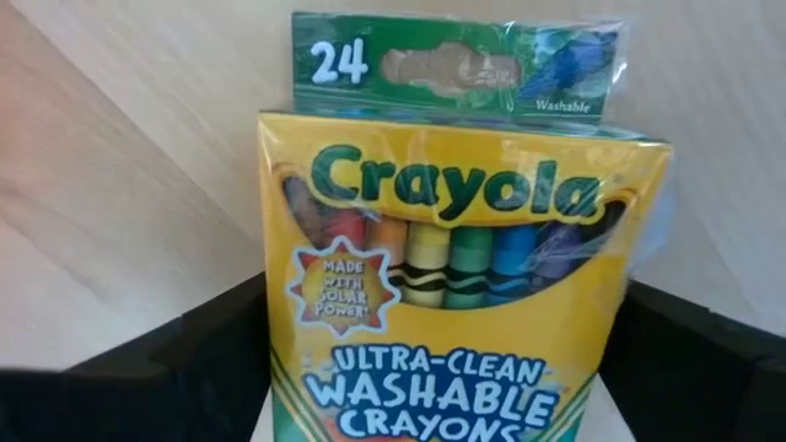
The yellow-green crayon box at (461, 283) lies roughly 0.040 m from the fingertips.
